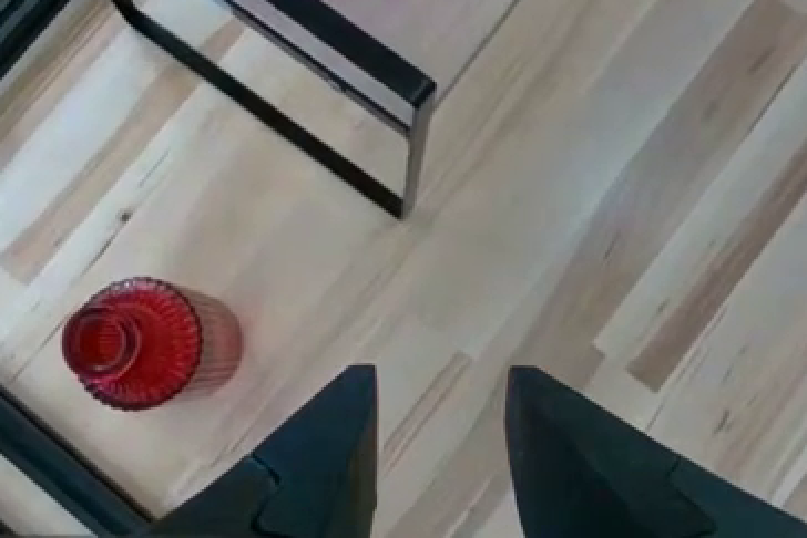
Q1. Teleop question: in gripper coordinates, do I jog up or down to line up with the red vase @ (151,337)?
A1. Down.

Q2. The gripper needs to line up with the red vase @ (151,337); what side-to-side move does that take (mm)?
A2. Left: 108 millimeters.

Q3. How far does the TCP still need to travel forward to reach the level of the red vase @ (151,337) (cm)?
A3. 17.5 centimeters.

